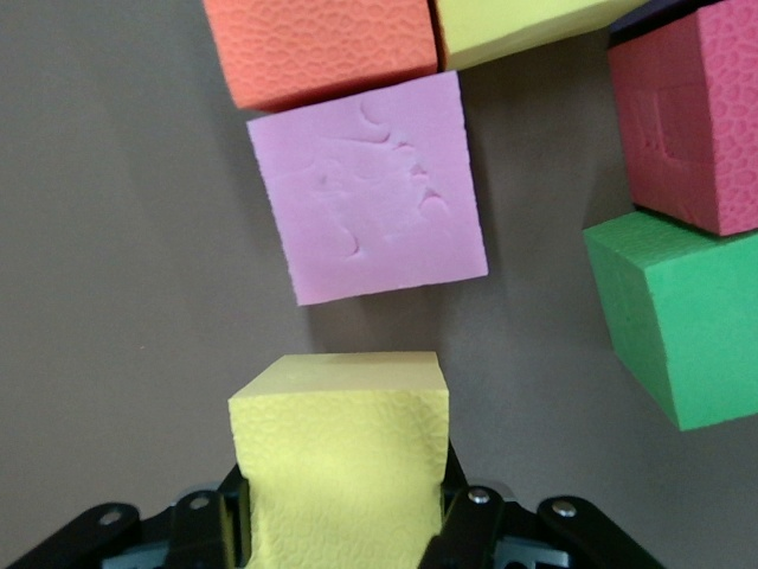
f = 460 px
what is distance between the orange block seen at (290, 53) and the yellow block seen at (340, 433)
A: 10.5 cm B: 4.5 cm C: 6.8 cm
A

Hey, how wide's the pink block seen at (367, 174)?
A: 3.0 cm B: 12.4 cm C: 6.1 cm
C

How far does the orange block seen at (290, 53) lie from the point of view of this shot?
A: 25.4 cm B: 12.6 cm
B

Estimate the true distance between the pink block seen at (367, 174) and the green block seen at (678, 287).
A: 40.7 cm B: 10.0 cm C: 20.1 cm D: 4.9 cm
B

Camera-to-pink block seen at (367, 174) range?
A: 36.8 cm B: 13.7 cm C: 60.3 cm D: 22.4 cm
B

